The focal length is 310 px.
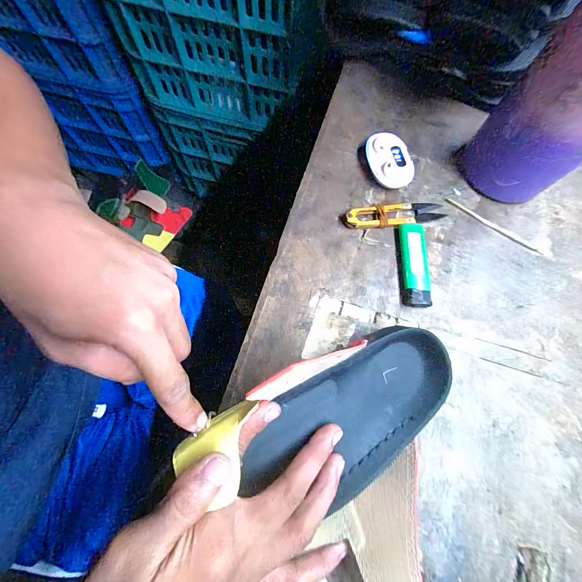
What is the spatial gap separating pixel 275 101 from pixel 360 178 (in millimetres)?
319

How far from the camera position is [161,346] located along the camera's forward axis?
0.165 m

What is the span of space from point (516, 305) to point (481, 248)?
0.062m

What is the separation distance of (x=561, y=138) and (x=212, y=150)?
0.623 meters

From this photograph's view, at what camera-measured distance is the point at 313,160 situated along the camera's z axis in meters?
0.323

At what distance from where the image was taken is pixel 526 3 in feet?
0.885

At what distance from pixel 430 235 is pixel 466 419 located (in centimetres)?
16.8

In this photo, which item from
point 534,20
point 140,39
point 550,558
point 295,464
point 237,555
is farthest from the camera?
point 140,39

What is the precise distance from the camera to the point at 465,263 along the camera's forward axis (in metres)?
0.296

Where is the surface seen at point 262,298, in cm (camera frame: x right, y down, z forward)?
(-2.5, 0.7, 27.7)

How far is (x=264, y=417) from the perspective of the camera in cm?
19.5

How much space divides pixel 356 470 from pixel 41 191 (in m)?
0.262

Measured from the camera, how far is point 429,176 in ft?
1.055

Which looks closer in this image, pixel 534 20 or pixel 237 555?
pixel 237 555

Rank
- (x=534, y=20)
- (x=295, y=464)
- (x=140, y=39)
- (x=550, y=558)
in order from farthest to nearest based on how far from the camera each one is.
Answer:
(x=140, y=39) > (x=534, y=20) > (x=550, y=558) > (x=295, y=464)

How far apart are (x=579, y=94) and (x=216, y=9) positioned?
44.3 cm

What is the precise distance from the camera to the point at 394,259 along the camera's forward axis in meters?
0.293

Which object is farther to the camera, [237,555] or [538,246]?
[538,246]

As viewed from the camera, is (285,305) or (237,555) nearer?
(237,555)

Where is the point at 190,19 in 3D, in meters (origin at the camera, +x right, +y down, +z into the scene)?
(-0.144, -0.388, 0.440)

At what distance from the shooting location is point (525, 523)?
0.765ft

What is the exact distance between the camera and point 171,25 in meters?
0.453

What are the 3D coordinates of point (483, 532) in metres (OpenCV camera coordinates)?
(0.145, 0.182, 0.231)
